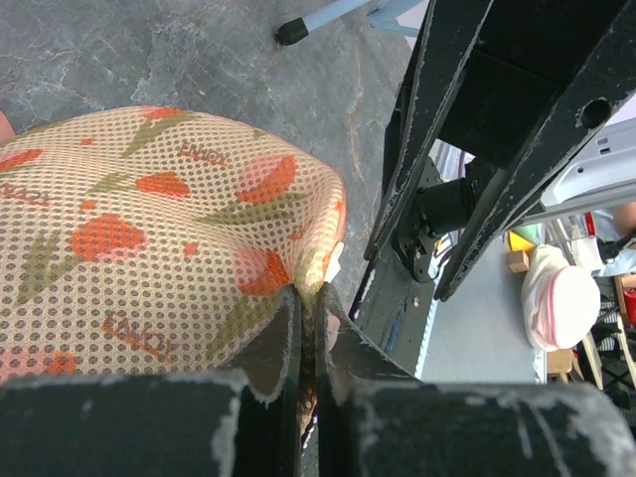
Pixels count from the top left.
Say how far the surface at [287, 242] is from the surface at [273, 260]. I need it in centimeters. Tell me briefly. The surface at [273, 260] lies at a distance from the surface at [287, 242] of about 0.9 centimeters.
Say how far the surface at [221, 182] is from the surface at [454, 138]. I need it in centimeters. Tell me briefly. The surface at [454, 138] lies at a distance from the surface at [221, 182] of about 10.8 centimeters.
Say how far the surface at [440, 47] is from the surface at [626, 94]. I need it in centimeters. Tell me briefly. The surface at [626, 94] lies at a distance from the surface at [440, 47] of about 6.0 centimeters.
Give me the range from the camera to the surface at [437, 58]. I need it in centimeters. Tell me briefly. Relative to the camera, the surface at [437, 58] sits at a depth of 15.0 centimeters.
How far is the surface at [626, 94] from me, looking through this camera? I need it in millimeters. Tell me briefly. The range from the camera to the surface at [626, 94] is 134 millimeters.
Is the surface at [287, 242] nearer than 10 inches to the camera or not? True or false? True
